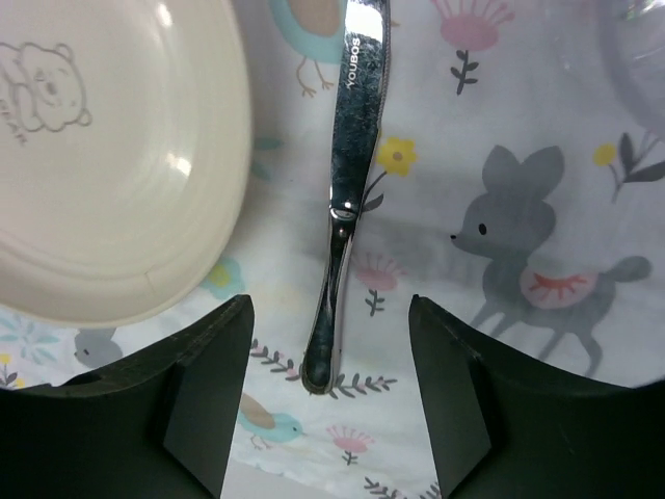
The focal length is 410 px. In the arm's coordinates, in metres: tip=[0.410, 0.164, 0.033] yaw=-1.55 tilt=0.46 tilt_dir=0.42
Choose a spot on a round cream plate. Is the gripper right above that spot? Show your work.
Round cream plate: pixel (126, 113)
Where the gripper would land: (341, 272)
Error right in the image: about -0.085 m
Error up in the image: about 0.064 m
Image right, in the arm's axes = (cos(yaw), sin(yaw)) = (cos(-1.55), sin(-1.55)) = (0.021, -1.000)
Image up, in the arm's axes = (-sin(yaw), cos(yaw)) = (1.000, 0.021)
Move = error right * image right + error up * image up = -0.085 * (0.021, -1.000) + 0.064 * (1.000, 0.021) = (0.062, 0.086) m
Target = tip + move = (0.410, 0.164) + (0.062, 0.086) = (0.472, 0.250) m
Length of the move = sqrt(0.062^2 + 0.086^2) = 0.106 m
Lined up (within 0.02 m)? 0.106 >= 0.02, so no
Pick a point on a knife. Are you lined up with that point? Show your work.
Knife: pixel (366, 54)
Where the gripper would land: (341, 272)
Error right in the image: about 0.009 m
Error up in the image: about 0.083 m
Image right, in the arm's axes = (cos(yaw), sin(yaw)) = (cos(-1.55), sin(-1.55)) = (0.021, -1.000)
Image up, in the arm's axes = (-sin(yaw), cos(yaw)) = (1.000, 0.021)
Move = error right * image right + error up * image up = 0.009 * (0.021, -1.000) + 0.083 * (1.000, 0.021) = (0.083, -0.007) m
Target = tip + move = (0.410, 0.164) + (0.083, -0.007) = (0.493, 0.157) m
Length of the move = sqrt(0.083^2 + (-0.007)^2) = 0.083 m
Lined up (within 0.02 m)? 0.083 >= 0.02, so no
